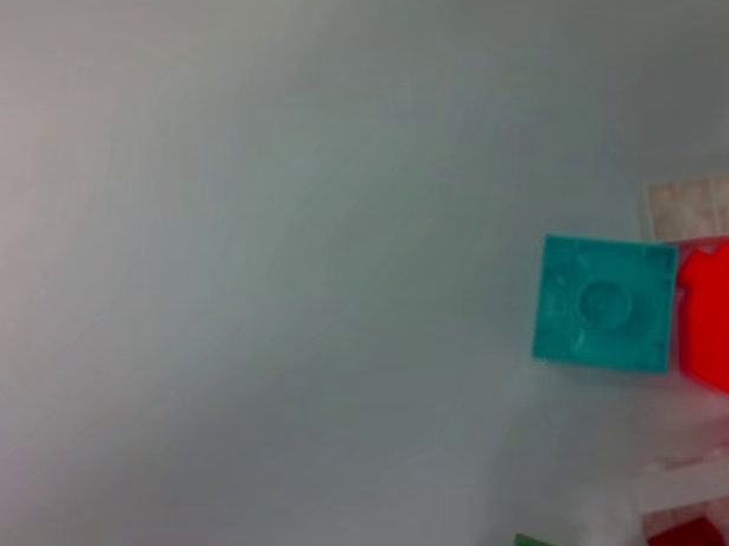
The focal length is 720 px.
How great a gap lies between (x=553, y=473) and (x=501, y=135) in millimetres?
91

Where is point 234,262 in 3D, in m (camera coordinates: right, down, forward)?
(-0.038, -0.003, 0.212)

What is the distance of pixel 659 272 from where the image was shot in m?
0.178

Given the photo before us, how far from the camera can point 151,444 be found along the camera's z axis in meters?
0.209

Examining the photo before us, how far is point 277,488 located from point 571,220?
10.9 centimetres

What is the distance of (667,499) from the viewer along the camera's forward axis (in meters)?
0.172

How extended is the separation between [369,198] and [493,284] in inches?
1.68

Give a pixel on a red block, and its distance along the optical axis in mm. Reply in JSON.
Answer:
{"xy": [711, 311], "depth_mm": 172}

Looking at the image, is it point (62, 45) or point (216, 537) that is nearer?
point (216, 537)

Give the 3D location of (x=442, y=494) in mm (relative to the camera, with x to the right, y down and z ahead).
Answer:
(20, 58, 190)

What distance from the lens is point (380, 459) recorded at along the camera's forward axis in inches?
7.65

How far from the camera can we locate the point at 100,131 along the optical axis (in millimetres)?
228

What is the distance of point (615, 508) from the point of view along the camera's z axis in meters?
0.180

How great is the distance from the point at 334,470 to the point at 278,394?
1.03 inches

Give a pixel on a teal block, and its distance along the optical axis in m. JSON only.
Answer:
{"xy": [606, 302], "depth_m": 0.179}

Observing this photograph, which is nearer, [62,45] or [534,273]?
[534,273]

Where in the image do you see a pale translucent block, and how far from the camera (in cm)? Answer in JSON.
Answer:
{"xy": [691, 204], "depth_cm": 18.1}

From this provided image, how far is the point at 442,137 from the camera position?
20.4cm

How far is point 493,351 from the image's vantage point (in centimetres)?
19.2
